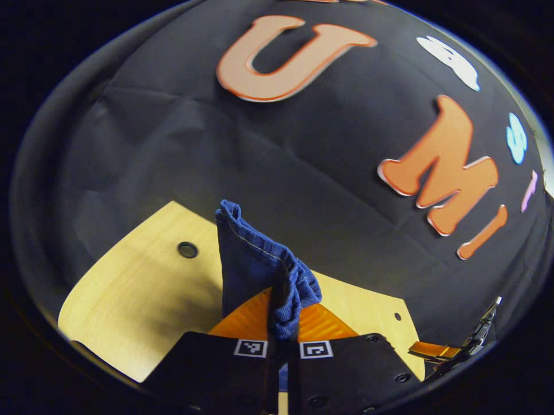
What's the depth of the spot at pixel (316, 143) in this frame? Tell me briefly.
Somewhere near 35.7 cm.
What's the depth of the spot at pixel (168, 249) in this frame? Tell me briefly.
Somewhere near 40.9 cm.
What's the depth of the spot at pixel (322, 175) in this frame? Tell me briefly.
Somewhere near 39.5 cm.
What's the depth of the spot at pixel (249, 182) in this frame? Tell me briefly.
Somewhere near 44.7 cm.
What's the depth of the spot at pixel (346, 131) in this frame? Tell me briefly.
Somewhere near 32.6 cm.
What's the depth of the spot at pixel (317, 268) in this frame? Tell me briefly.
Somewhere near 59.7 cm.
